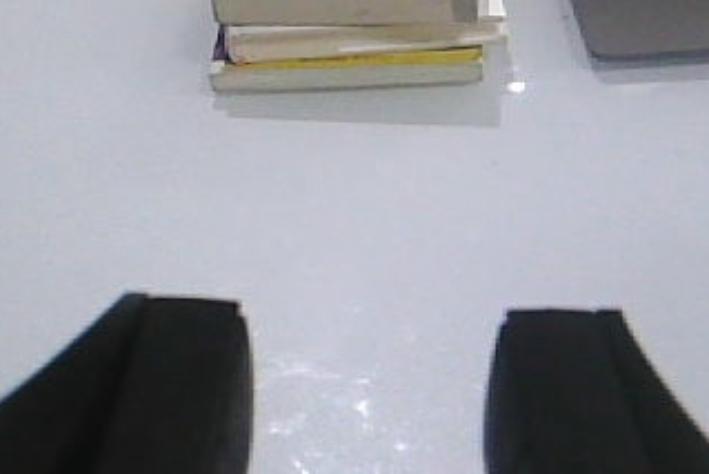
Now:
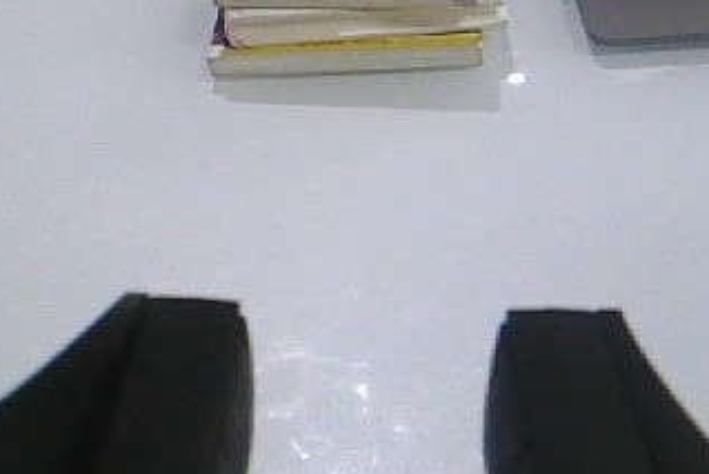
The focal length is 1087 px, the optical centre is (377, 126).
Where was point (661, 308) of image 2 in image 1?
[661, 324]
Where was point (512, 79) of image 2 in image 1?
[512, 93]
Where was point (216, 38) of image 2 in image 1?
[217, 54]
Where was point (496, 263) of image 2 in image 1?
[497, 279]
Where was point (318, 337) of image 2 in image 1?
[320, 353]
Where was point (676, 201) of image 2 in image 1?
[677, 217]
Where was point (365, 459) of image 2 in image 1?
out of view
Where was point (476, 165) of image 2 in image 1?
[477, 181]
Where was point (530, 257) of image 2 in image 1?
[530, 272]
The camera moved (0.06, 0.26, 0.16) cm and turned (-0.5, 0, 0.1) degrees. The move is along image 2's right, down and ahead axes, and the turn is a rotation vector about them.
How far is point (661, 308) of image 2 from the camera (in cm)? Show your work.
Same point in image 1: (661, 324)
Lens distortion: small
With the camera's turn undone = (661, 324) rotated by (0.5, 0, -0.1) degrees = (661, 314)
Disparity in y = 314 - 308 = 6 px, too small to triangulate
Depth by eye ~ 46.6 cm
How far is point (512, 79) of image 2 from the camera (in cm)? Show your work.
Same point in image 1: (512, 93)
Lens distortion: small
With the camera's turn undone = (512, 93) rotated by (0.5, 0, -0.1) degrees = (512, 83)
Disparity in y = 83 - 79 = 4 px, too small to triangulate
Depth by eye ~ 59.9 cm
